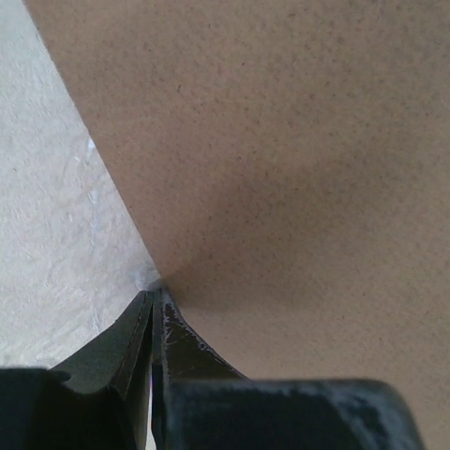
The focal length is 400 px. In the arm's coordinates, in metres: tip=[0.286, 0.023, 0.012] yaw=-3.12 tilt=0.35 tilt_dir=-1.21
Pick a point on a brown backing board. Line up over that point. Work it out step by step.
Brown backing board: pixel (330, 135)
Going straight down, the gripper lands at: (156, 296)
Gap right in the image ≈ 0.050 m
Gap up in the image ≈ 0.063 m
Image right, in the arm's axes = (cos(yaw), sin(yaw)) = (cos(-3.12), sin(-3.12)) = (-1.000, -0.022)
Image up, in the arm's axes = (-sin(yaw), cos(yaw)) = (0.022, -1.000)
Move = gap right × image right + gap up × image up = 0.050 × (-1.000, -0.022) + 0.063 × (0.022, -1.000) = (-0.049, -0.064) m
New position = tip + move = (0.286, 0.023) + (-0.049, -0.064) = (0.237, -0.041) m
Length of the move = √((-0.049)² + (-0.064)²) = 0.081 m
Already lined up (within 0.02 m)? 0.081 ≥ 0.02, so no
